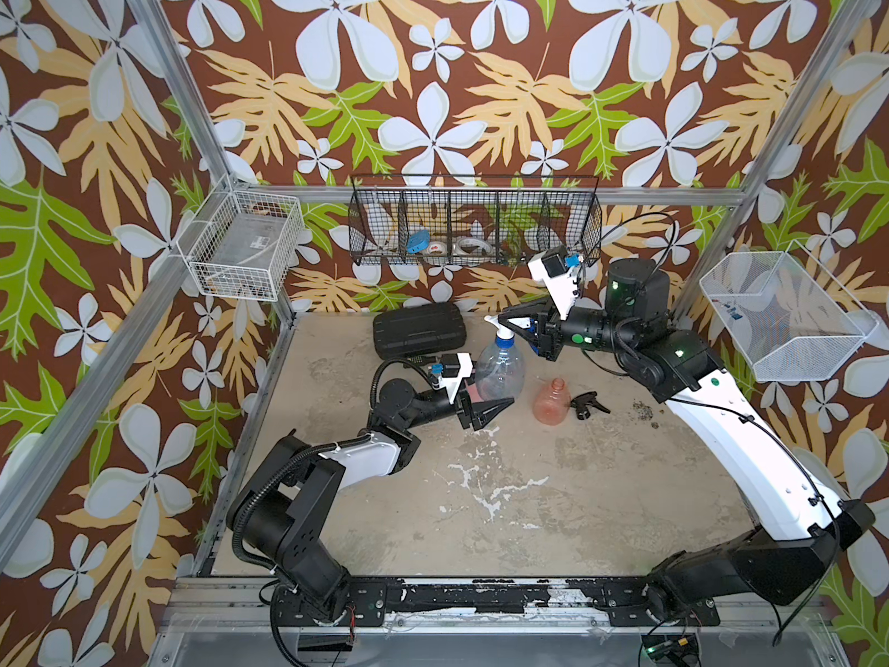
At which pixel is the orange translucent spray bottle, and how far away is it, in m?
(551, 403), 1.021 m
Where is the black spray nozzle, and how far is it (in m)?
(583, 402), 1.028 m
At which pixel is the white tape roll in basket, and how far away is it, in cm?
(467, 245), 99.6 cm
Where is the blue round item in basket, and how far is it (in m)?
(418, 242), 0.959 m
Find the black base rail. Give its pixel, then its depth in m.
(362, 605), 0.749 m
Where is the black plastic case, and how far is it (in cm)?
(422, 331), 110.7 cm
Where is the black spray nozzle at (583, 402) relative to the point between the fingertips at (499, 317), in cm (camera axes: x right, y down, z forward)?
24.9, 17.8, 40.1
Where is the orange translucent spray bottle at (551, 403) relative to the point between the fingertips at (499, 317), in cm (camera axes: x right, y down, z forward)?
16.6, 17.9, 39.4
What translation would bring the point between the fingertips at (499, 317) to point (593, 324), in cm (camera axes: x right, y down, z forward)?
11.8, 1.8, -8.3
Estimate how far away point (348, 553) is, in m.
0.814
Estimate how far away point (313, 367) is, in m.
1.114
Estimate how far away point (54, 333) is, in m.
0.541
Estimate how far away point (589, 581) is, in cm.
78.6
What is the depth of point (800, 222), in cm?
81.3
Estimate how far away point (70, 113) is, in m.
0.570
